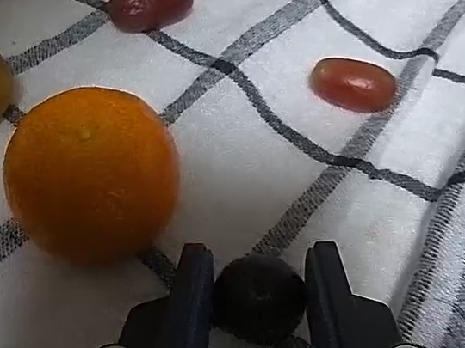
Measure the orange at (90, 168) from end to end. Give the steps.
Real span ≈ 4.3 cm
Edges: (90, 87), (90, 265)
Span in pixels = 265 - 87 = 178 px
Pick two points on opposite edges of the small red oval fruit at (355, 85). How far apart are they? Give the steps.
Real span ≈ 3.0 cm
Edges: (311, 74), (395, 95)
Span in pixels = sqrt((395 - 311)^2 + (95 - 74)^2) = 87 px
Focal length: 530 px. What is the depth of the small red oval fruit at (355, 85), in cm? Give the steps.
Depth = focal length * real span / span in pixels = 530 * 3.0 / 87 = 18.3 cm
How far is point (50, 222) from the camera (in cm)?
11.4
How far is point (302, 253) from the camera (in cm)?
14.2
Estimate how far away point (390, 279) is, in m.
0.140
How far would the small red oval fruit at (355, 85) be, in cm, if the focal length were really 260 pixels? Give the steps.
Depth = focal length * real span / span in pixels = 260 * 3.0 / 87 = 9.0 cm
